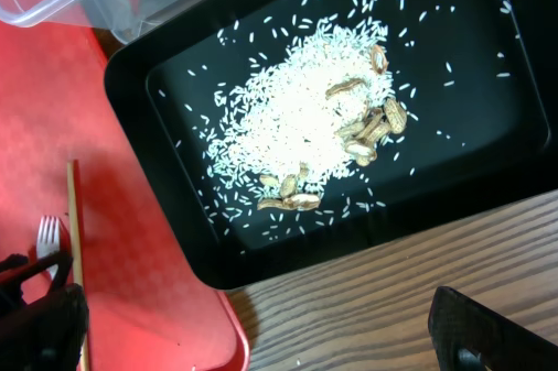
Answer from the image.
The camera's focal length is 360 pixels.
1. Gripper needs to face the black tray at <524, 121>. What's the shift across and up/down? (Unit: inches)
6.8 right and 0.2 up
2. What's the horizontal offset of the red serving tray at <10, 111> from the tool tip in this view? (Unit: inches)
8.7 left
3. Teleop check — nudging the hand 4 inches forward, would it still be short of the black tray at <524, 121>?
yes
4. Along the approach direction, how far must the gripper still advance to reach the red serving tray at <10, 111>? (Unit: inches)
9.2
